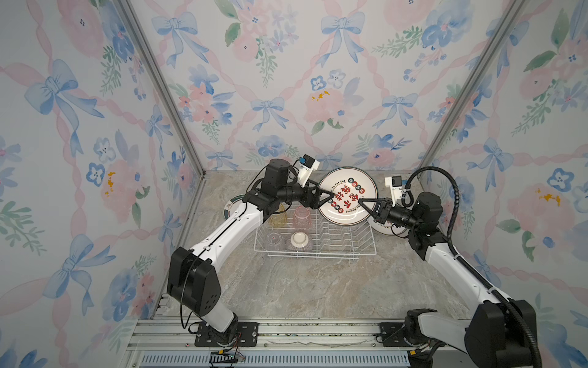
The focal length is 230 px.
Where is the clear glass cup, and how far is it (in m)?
(273, 238), 0.861 m
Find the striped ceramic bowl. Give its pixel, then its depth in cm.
(299, 239), 89.3 cm
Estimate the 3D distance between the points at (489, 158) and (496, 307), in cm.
61.9
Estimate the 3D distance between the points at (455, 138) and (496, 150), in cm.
22.9
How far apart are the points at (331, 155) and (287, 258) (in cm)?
57.9
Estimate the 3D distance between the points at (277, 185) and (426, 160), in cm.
92.6
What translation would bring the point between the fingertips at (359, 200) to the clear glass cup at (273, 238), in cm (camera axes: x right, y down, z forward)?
-29.3, 14.4, 10.8
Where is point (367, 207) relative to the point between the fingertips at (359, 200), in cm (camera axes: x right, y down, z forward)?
2.4, 2.1, -1.5
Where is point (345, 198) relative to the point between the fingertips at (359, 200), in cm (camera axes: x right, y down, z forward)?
-4.5, -0.8, -0.3
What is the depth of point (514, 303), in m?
0.421
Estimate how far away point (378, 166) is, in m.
1.253
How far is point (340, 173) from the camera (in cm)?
71.2
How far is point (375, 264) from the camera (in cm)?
91.5
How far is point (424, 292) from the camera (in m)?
0.848
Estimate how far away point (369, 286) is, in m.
0.861
